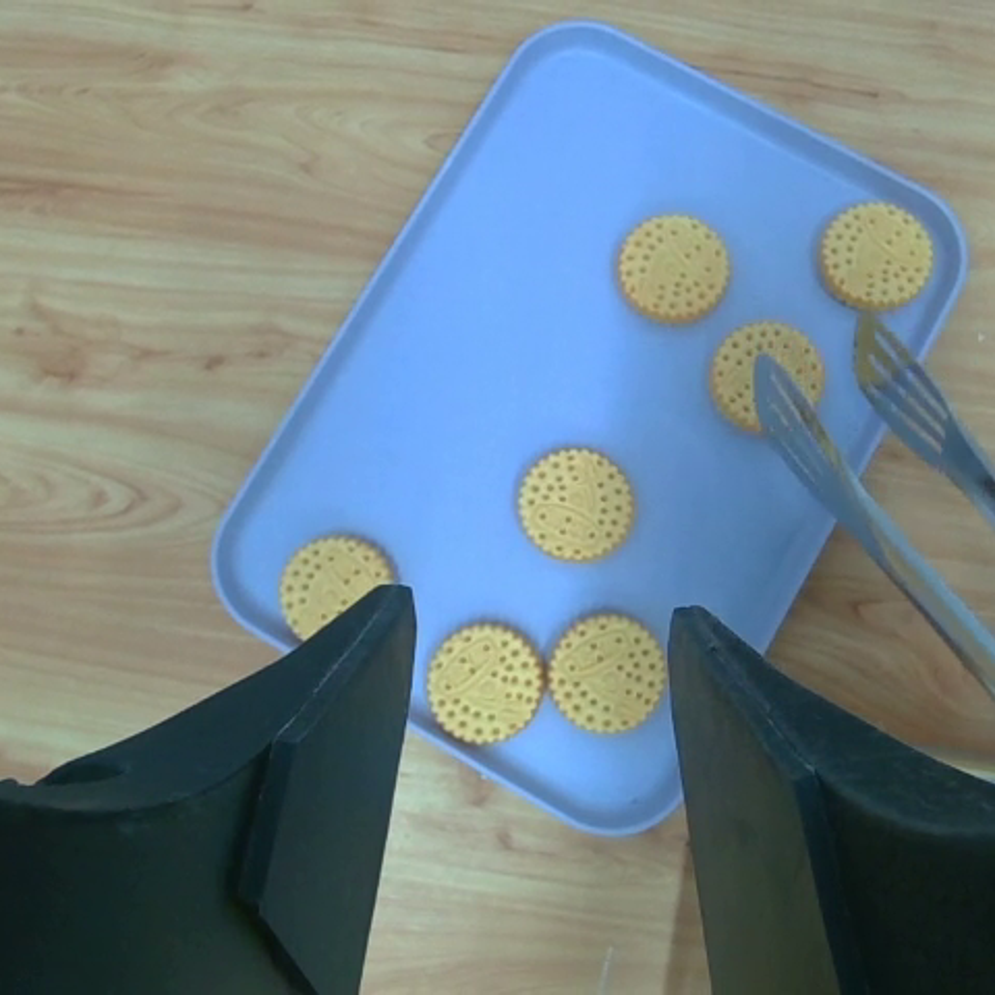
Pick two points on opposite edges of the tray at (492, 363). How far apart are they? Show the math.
True span ≈ 30.8 cm
Opposite edges: (414, 725), (763, 108)
Apparent span = √((763 − 414)² + (725 − 108)²) = 709 px
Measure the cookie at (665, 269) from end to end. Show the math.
True span ≈ 4.8 cm
Opposite edges: (618, 269), (728, 269)
Apparent span = 728 − 618 = 110 px
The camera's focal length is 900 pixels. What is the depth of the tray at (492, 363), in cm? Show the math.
Depth = focal length × true span ÷ apparent span = 900 × 30.8 ÷ 709 = 39.1 cm
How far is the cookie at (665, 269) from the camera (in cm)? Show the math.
Depth = focal length × true span ÷ apparent span = 900 × 4.8 ÷ 110 = 39.3 cm
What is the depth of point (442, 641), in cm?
37.3
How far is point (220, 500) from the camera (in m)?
0.388
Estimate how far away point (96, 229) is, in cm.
40.6
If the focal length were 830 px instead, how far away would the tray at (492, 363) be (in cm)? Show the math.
Depth = focal length × true span ÷ apparent span = 830 × 30.8 ÷ 709 = 36.1 cm
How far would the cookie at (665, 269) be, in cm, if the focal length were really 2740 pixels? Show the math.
Depth = focal length × true span ÷ apparent span = 2740 × 4.8 ÷ 110 = 119.6 cm
